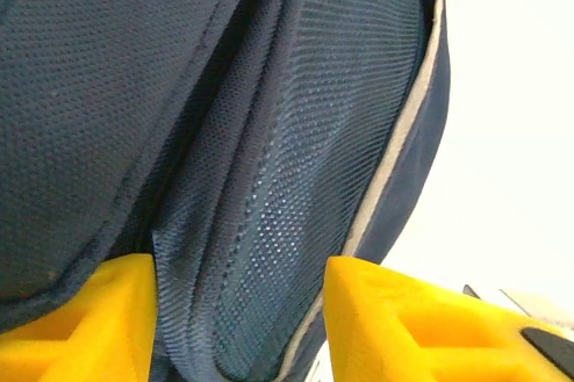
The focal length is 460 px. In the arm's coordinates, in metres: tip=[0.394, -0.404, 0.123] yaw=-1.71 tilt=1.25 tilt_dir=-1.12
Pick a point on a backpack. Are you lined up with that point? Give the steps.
Backpack: pixel (56, 109)
Where the gripper would land if lowered straight down: (232, 277)
Gap right in the picture ≈ -0.043 m
Gap up in the picture ≈ 0.031 m
Picture right, in the arm's axes = (cos(yaw), sin(yaw)) = (cos(-1.71), sin(-1.71)) = (-0.139, -0.990)
Picture up, in the arm's axes = (-sin(yaw), cos(yaw)) = (0.990, -0.139)
Move = gap right · picture right + gap up · picture up = -0.043 · (-0.139, -0.990) + 0.031 · (0.990, -0.139) = (0.037, 0.038) m
Target = tip + move = (0.394, -0.404) + (0.037, 0.038) = (0.431, -0.366) m
Distance to move = √(0.037² + 0.038²) = 0.053 m
Lined up (within 0.02 m)? 0.053 ≥ 0.02, so no
